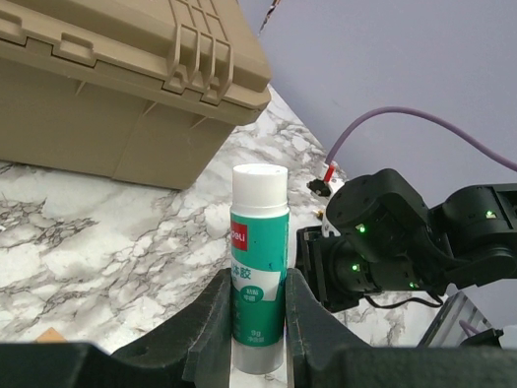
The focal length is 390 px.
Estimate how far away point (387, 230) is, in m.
0.33
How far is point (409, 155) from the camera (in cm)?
78.6
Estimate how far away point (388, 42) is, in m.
0.76
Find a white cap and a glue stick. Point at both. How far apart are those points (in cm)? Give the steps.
White cap: pixel (260, 184), depth ≈ 11.7 cm
Glue stick: pixel (260, 210), depth ≈ 11.9 cm
Difference in the image plane ≈ 0.8 cm
Depth difference = 11.9 − 11.7 = 0.2 cm
Total distance = √(difference in the image plane² + depth difference²) = √(0.8² + 0.2²) = 0.8 cm
